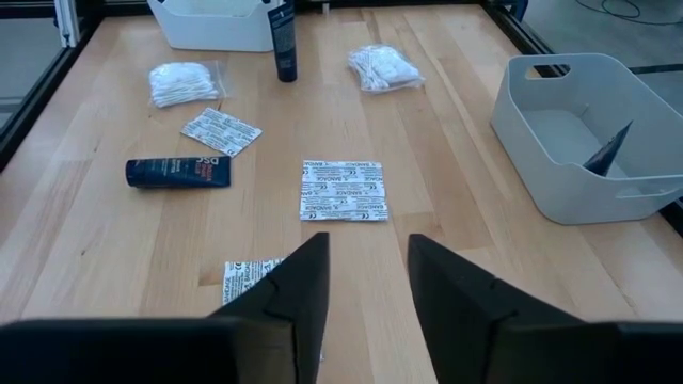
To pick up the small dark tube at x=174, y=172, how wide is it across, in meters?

0.032 m or so.

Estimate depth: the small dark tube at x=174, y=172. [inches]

I'd say 14.4 in.

